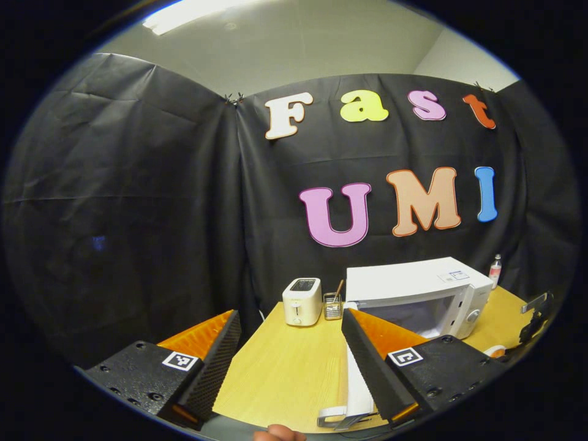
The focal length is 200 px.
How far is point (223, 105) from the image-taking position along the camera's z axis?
2.756 ft

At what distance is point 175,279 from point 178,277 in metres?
0.015

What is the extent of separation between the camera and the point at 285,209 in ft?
2.889

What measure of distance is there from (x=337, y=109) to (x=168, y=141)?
29.51 inches

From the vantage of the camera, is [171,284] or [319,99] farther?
[319,99]

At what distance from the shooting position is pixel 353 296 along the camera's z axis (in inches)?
15.61

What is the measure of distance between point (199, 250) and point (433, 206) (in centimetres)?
92.9

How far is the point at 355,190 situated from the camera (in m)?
0.771

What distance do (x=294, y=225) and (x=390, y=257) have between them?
44.9 cm

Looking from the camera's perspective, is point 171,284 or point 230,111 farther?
point 230,111

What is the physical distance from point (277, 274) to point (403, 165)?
0.802 metres

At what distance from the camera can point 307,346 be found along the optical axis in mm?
491

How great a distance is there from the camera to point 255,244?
0.890 m

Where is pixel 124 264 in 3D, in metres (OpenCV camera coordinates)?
(-0.440, 0.129, 0.354)

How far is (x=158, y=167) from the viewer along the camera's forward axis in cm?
49.4

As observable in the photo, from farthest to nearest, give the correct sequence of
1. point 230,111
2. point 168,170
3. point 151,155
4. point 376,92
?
point 230,111 > point 376,92 > point 168,170 > point 151,155

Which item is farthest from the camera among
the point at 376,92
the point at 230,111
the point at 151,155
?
the point at 230,111

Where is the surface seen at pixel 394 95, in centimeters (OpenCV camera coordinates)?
(49.4, -69.3, 67.5)

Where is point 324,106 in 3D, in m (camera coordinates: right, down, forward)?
(0.156, -0.635, 0.800)

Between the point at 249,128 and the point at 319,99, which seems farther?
the point at 249,128

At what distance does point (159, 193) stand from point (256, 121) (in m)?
0.694

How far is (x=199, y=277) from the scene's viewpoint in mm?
593

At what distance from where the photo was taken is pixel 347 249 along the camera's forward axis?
79.6cm
